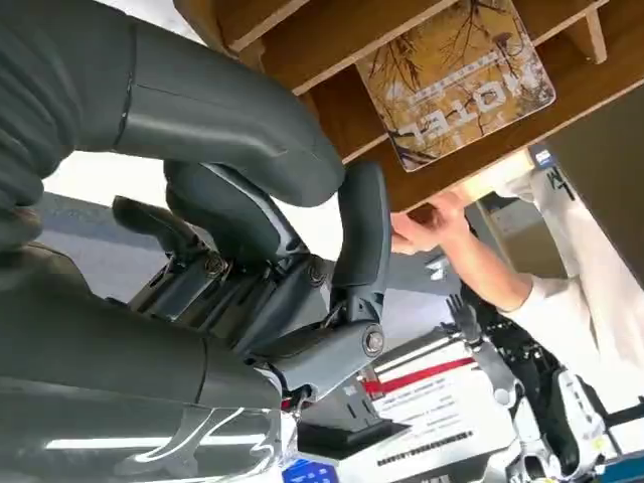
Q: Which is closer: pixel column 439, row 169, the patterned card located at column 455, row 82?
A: The patterned card located at column 455, row 82.
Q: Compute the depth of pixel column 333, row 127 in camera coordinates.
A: Approximately 6.7 in.
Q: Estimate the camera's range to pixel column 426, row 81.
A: Approximately 5.7 in.
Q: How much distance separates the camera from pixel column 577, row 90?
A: Approximately 5.9 in.
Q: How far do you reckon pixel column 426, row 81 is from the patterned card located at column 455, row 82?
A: Approximately 0.4 in.
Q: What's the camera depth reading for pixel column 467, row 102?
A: Approximately 5.6 in.
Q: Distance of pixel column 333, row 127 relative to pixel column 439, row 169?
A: Approximately 1.7 in.
